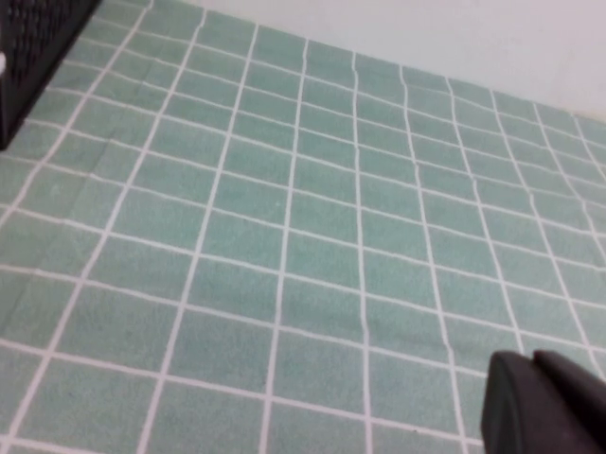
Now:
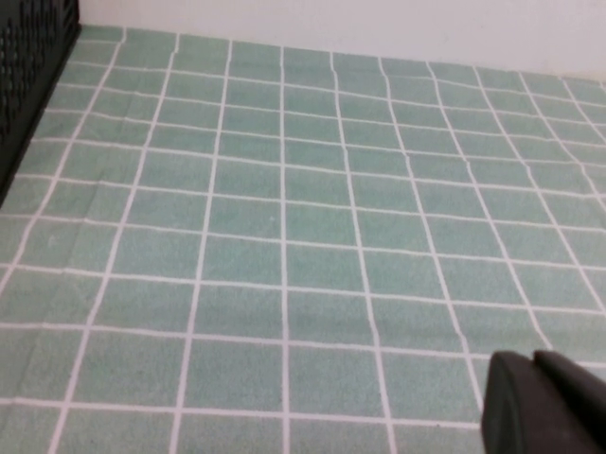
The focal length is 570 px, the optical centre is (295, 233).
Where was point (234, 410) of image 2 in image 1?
[217, 384]
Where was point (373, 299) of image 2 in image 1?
[367, 298]
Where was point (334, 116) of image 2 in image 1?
[350, 115]
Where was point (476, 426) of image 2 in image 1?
[452, 436]
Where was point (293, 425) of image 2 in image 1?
[274, 408]
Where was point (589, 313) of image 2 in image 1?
[573, 345]
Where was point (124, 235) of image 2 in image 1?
[129, 196]
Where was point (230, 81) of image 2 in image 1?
[252, 64]
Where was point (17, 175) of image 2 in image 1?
[27, 120]
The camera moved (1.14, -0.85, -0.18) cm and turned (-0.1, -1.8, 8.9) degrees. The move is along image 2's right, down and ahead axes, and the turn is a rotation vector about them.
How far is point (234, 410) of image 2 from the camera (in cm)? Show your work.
In image 1: (217, 384)
Lens distortion: small
Without the rotation = (217, 384) rotated by (0.1, 1.8, -8.9) degrees = (259, 391)
Parallax in x = 259 − 234 = 25 px
Pixels from centre = 259 − 295 = -36 px
Depth = (focal length × move right − pixels from centre × move ahead) ÷ parallax = (570 × 1.14 − (-36) × (-0.18)) ÷ 25 = (649.8 − 6.48) ÷ 25 = 643.32 ÷ 25 = 25.7 cm
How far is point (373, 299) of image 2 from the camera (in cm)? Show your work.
In image 1: (367, 298)
Lens distortion: small
Without the rotation = (367, 298) rotated by (0.1, 1.8, -8.9) degrees = (394, 284)
Parallax in x = 394 − 373 = 21 px
Pixels from centre = 394 − 295 = 99 px
Depth = (focal length × move right − pixels from centre × move ahead) ÷ parallax = (570 × 1.14 − 99 × (-0.18)) ÷ 21 = (649.8 − (-17.82)) ÷ 21 = 667.62 ÷ 21 = 31.8 cm
